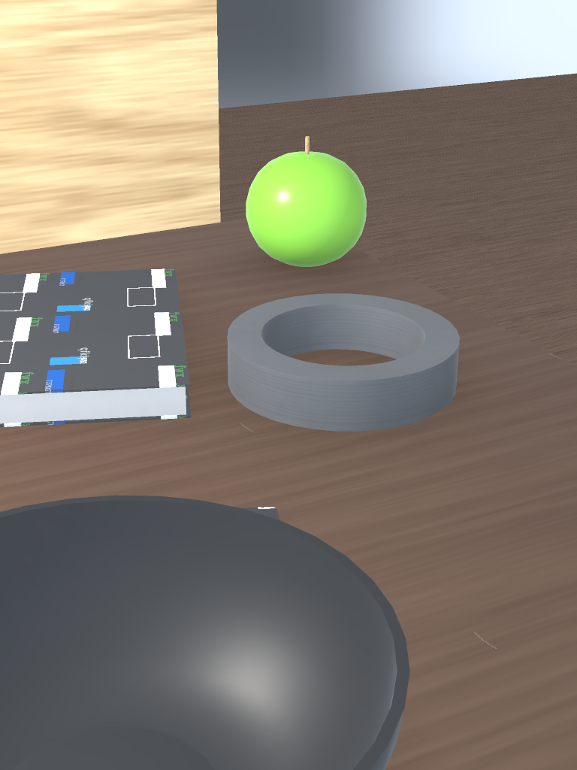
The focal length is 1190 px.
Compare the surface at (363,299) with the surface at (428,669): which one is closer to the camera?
The surface at (428,669).

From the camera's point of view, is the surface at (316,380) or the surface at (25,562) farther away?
The surface at (316,380).

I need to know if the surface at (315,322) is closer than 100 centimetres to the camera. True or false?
True.

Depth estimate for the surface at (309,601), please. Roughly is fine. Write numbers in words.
Thirty-four centimetres.

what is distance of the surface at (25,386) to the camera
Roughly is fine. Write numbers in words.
Fifty-two centimetres.

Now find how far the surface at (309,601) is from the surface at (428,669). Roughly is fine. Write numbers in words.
Five centimetres.

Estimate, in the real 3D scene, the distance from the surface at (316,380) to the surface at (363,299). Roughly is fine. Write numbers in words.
Ten centimetres.

